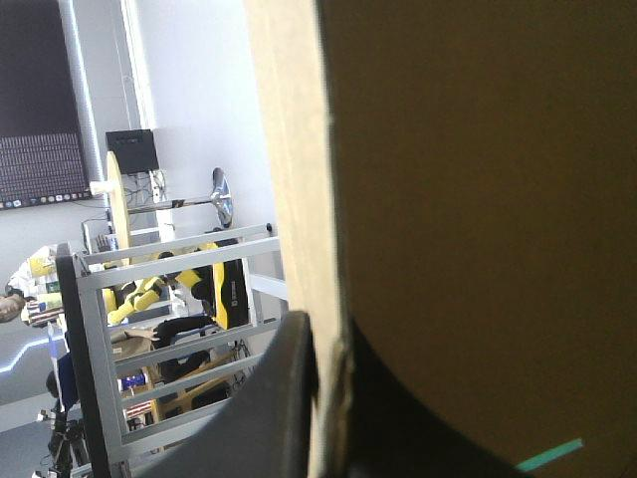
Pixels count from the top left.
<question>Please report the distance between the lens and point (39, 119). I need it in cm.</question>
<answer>400.7 cm</answer>
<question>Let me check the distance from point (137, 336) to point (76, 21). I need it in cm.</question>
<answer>259.5 cm</answer>
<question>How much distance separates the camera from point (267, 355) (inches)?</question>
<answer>3.6 in</answer>
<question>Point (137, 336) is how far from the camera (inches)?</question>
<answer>129.1 in</answer>
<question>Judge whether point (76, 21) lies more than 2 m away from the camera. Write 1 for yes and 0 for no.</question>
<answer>1</answer>
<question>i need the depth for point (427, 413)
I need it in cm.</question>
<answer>7.4 cm</answer>
